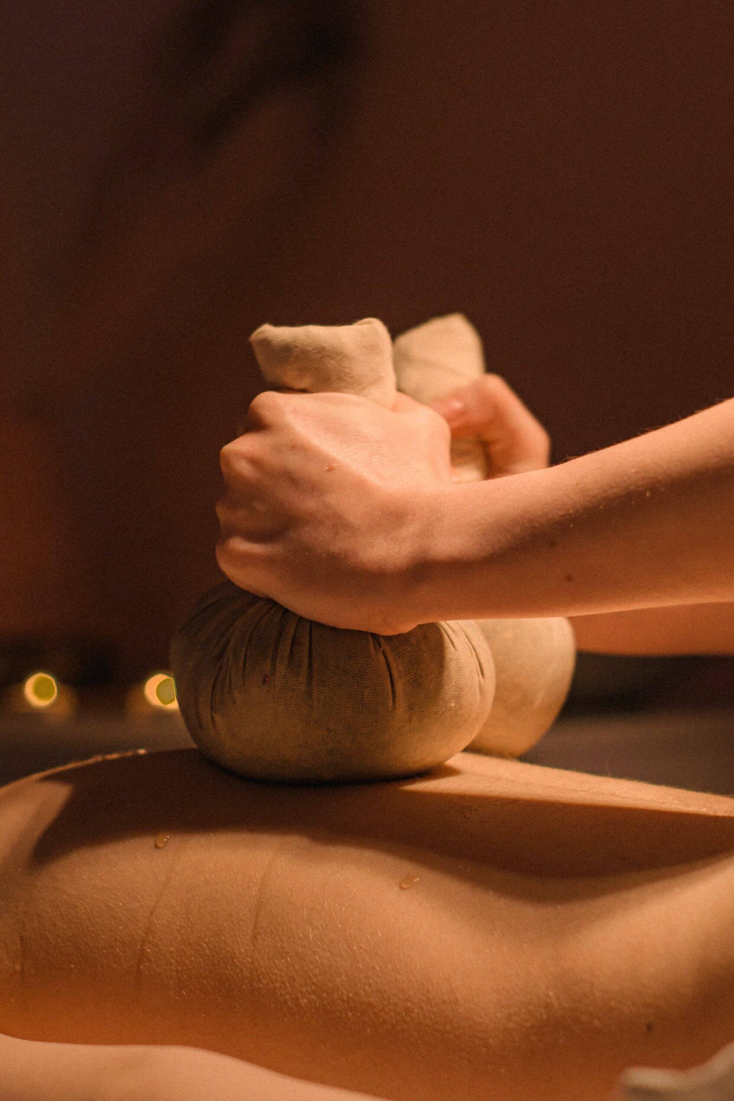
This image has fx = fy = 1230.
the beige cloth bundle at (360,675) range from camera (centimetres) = 46.5
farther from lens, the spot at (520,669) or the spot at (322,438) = spot at (520,669)
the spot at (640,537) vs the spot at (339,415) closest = spot at (640,537)
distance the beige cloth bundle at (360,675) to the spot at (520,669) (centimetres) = 14.6
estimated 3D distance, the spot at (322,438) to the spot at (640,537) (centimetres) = 14.4
